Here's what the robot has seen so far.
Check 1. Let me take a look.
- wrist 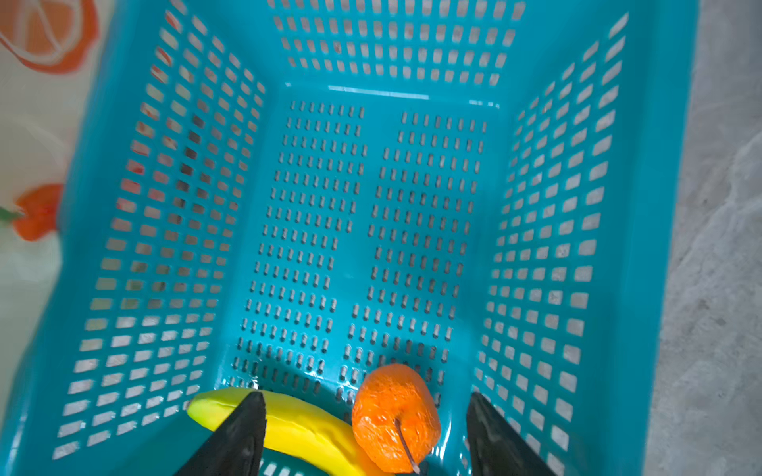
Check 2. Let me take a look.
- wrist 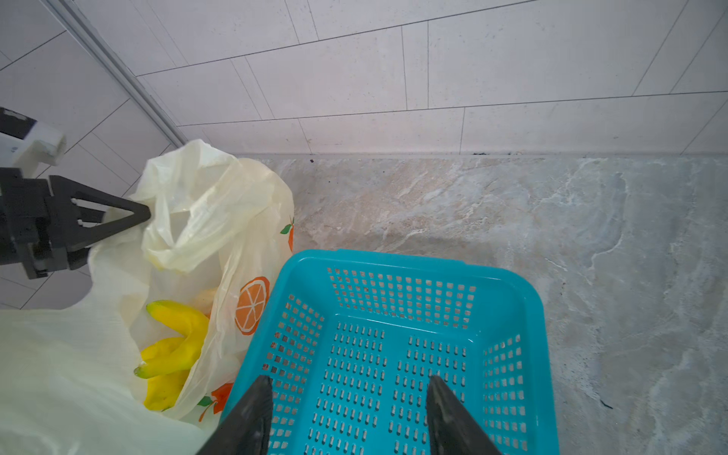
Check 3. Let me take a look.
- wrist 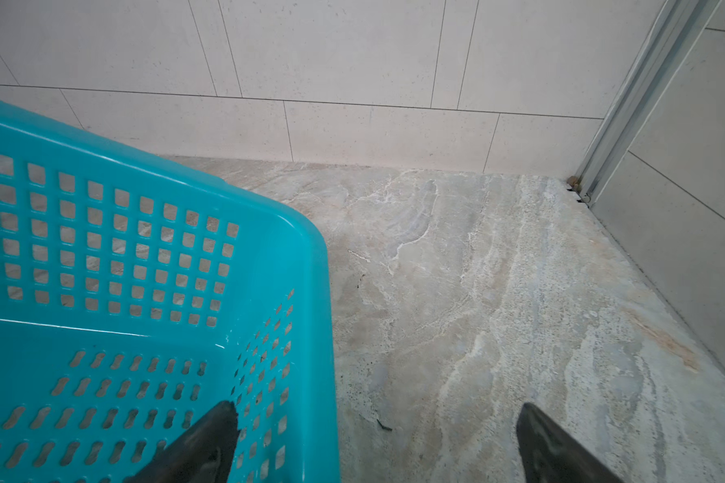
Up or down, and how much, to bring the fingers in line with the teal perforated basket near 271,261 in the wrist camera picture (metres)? up 0.013
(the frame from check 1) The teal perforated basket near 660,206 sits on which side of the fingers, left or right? right
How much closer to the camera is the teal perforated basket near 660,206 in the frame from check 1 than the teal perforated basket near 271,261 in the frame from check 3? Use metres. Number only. 0.067
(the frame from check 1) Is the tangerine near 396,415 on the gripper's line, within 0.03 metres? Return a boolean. False
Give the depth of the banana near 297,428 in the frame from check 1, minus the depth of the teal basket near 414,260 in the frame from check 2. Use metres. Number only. -0.098
